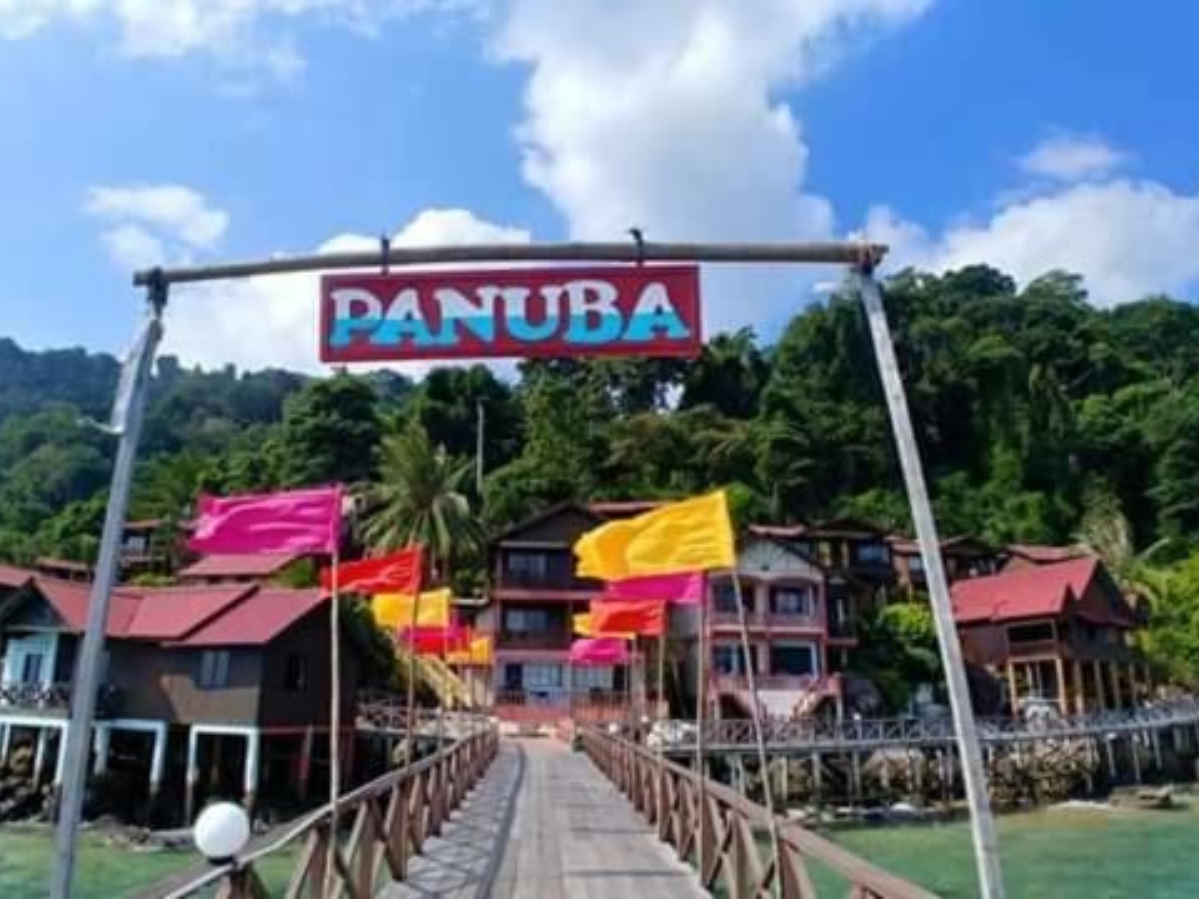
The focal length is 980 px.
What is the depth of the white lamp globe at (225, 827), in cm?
488.3
